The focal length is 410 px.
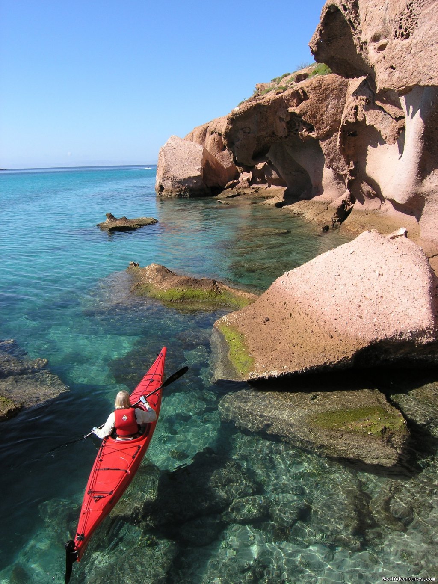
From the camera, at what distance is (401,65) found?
447 inches

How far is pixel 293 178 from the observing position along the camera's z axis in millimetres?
28141

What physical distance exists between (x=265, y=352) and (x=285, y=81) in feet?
121

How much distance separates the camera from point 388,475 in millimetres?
5867

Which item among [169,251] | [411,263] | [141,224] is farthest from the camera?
[141,224]

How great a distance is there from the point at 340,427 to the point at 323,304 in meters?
2.34

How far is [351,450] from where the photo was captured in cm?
627

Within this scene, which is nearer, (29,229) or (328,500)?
(328,500)

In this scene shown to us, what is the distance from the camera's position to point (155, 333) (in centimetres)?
1053

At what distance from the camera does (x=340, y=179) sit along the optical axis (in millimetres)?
22859

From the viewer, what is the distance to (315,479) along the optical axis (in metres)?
5.91

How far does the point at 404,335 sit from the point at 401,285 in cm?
92

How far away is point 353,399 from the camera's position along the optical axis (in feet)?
23.0

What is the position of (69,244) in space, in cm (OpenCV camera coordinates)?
(-797, -254, 2186)

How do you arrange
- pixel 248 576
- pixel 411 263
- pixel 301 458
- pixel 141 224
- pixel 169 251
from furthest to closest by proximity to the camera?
pixel 141 224, pixel 169 251, pixel 411 263, pixel 301 458, pixel 248 576

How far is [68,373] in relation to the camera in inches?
351

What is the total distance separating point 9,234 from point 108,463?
2353cm

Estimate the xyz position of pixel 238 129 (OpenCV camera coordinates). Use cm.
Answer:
(122, -1022, 2572)

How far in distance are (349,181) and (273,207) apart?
9857mm

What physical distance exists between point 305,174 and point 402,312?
71.4 ft

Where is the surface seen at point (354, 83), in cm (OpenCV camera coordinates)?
(607, -931, 1828)

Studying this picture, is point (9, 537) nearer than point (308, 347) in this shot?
Yes

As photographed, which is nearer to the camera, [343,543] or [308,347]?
[343,543]
